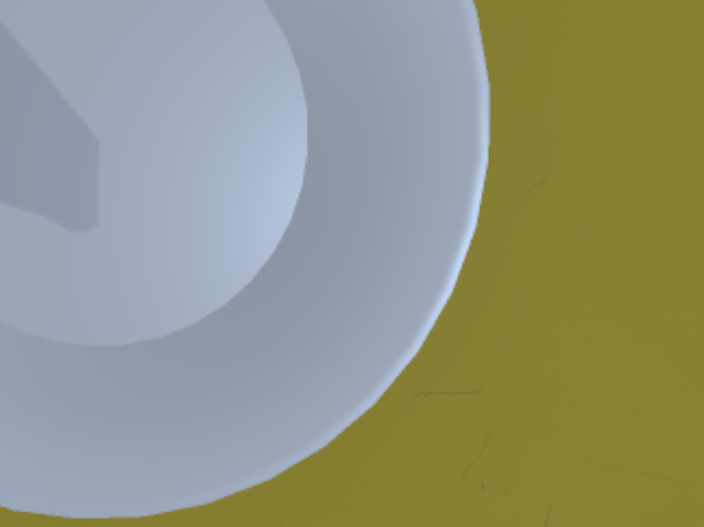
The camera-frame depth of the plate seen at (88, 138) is 23 cm.
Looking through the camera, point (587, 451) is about 25 cm away.
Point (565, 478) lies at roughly 25 cm from the camera.
